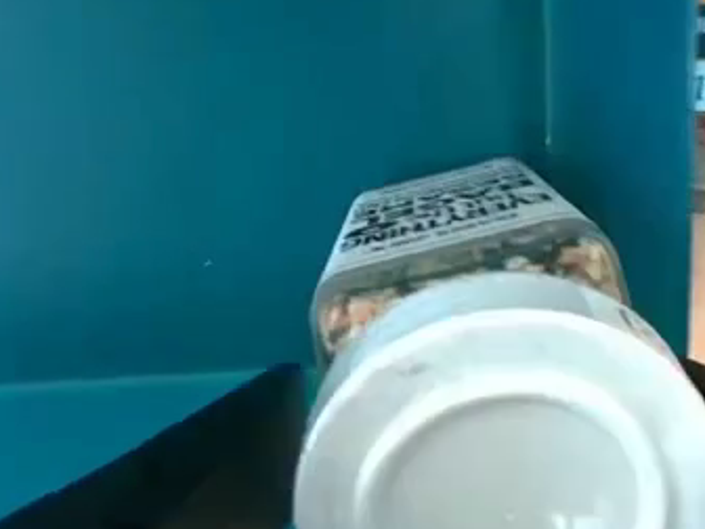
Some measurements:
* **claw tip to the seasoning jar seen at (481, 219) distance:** 27 mm
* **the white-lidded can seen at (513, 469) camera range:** 69 mm
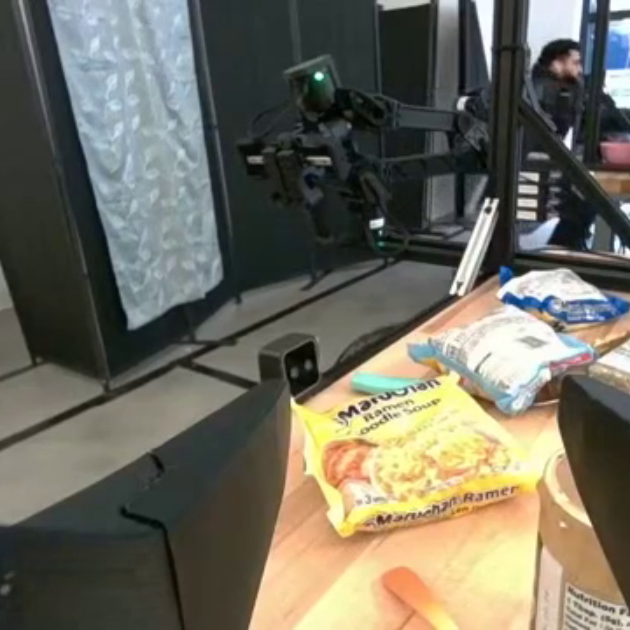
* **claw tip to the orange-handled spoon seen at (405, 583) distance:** 231 mm
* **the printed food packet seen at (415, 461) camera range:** 342 mm
